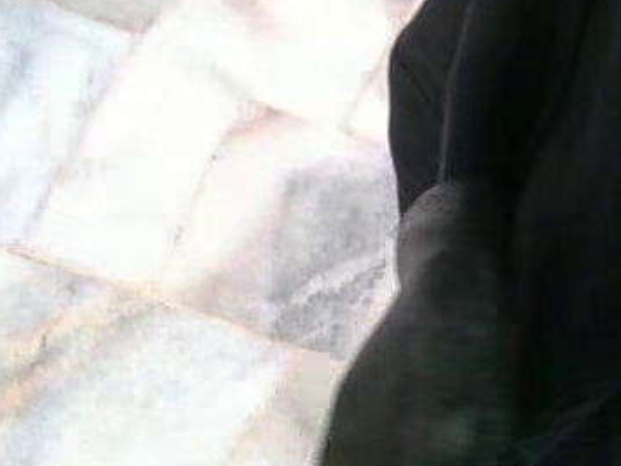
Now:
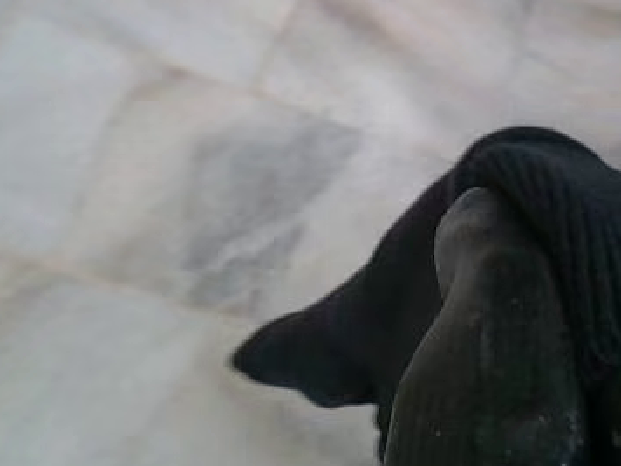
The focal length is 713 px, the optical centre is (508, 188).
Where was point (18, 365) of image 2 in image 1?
[112, 389]
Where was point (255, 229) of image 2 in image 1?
[338, 264]
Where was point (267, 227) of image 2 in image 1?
[350, 262]
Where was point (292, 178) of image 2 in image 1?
[376, 214]
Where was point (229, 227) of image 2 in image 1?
[313, 261]
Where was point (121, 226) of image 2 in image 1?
[213, 257]
